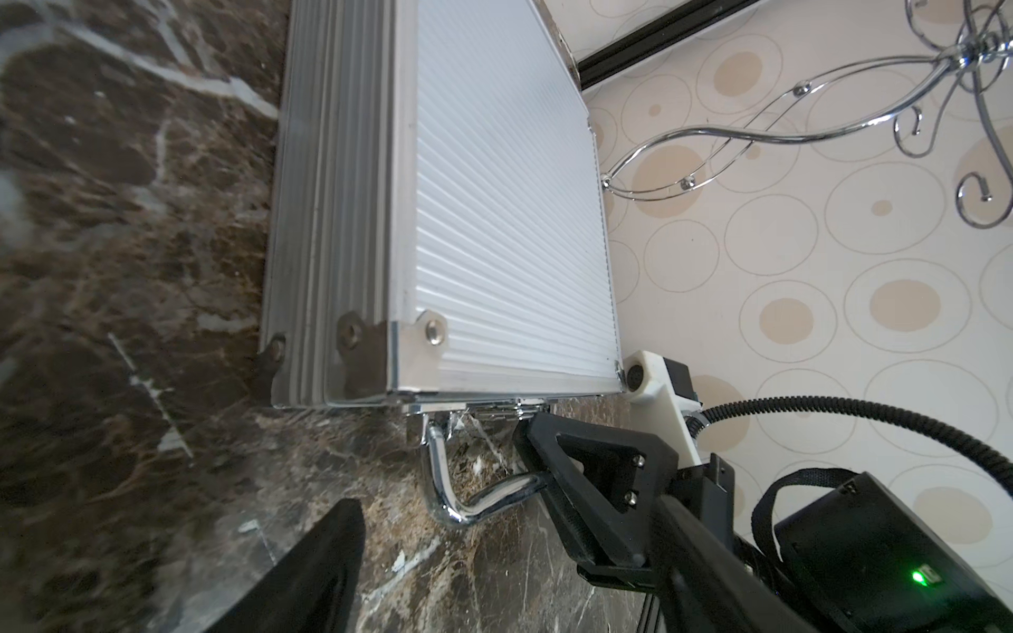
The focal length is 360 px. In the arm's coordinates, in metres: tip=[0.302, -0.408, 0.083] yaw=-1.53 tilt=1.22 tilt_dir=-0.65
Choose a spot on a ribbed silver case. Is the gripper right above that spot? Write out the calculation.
Ribbed silver case: pixel (438, 286)
Going straight down, the gripper lands at: (339, 500)
Offset right in the picture ≈ -0.024 m, ignoring height (the point only appears right of the landing spot because of the viewpoint)
Offset up in the picture ≈ 0.055 m
Picture right, in the arm's axes = (cos(yaw), sin(yaw)) = (cos(-1.53), sin(-1.53)) = (0.041, -0.999)
Picture up, in the arm's axes = (-sin(yaw), cos(yaw)) = (0.999, 0.041)
Move = offset right · picture right + offset up · picture up = -0.024 · (0.041, -0.999) + 0.055 · (0.999, 0.041) = (0.054, 0.026) m
New position = tip + move = (0.302, -0.408) + (0.054, 0.026) = (0.356, -0.382) m
Distance to move = √(0.054² + 0.026²) = 0.060 m
Lined up (within 0.02 m)? 0.060 ≥ 0.02, so no
